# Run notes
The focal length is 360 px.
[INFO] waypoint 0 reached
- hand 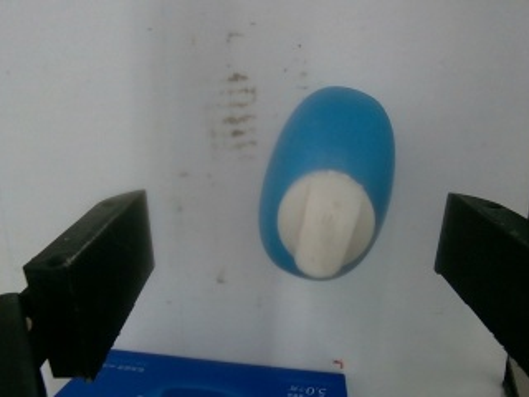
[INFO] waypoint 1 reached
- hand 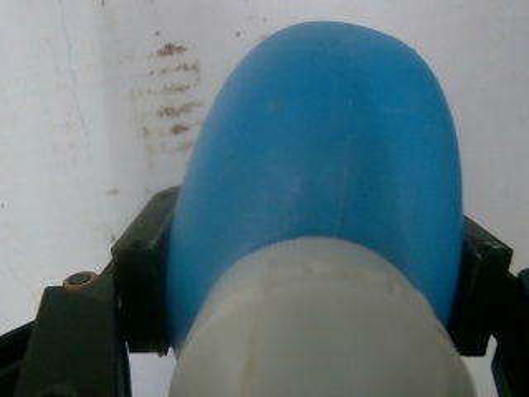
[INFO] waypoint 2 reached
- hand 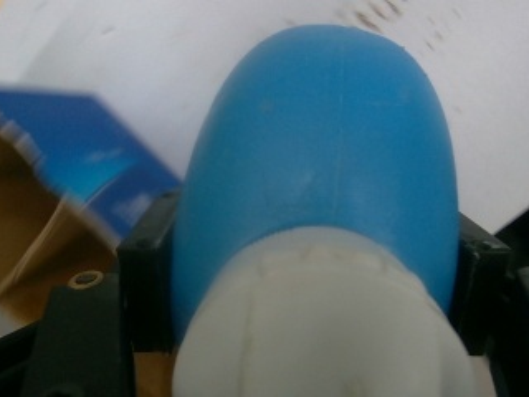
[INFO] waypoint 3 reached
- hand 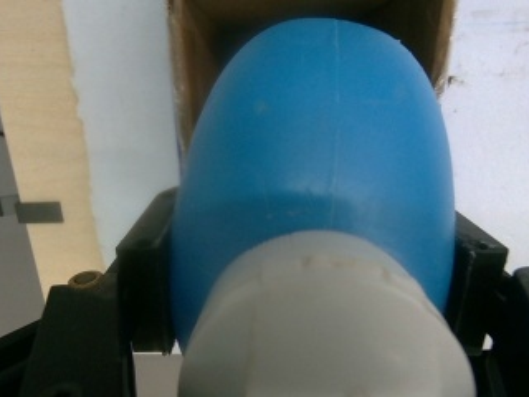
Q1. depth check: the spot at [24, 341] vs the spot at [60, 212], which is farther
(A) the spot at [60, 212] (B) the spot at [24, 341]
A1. A

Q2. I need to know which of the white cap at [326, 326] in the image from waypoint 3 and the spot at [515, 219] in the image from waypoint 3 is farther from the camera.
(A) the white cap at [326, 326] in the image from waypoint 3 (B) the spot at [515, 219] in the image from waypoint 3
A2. B

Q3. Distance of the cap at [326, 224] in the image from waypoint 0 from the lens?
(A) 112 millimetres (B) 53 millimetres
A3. A

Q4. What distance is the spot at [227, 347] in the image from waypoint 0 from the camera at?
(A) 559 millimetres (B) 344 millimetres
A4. B

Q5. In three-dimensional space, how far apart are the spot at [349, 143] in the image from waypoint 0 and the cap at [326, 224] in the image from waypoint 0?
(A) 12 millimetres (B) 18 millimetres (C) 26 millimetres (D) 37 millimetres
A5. D

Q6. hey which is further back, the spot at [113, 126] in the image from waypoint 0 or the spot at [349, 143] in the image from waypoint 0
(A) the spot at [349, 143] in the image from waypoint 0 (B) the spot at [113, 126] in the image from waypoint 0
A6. B

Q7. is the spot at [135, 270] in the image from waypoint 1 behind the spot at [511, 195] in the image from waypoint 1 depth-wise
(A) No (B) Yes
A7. A

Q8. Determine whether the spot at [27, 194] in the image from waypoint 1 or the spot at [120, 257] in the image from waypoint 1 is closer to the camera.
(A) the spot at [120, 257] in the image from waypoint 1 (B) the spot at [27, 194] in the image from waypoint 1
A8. A

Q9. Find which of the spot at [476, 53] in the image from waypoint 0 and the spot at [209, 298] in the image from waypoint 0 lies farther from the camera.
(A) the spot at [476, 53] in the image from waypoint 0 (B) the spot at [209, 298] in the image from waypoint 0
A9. B

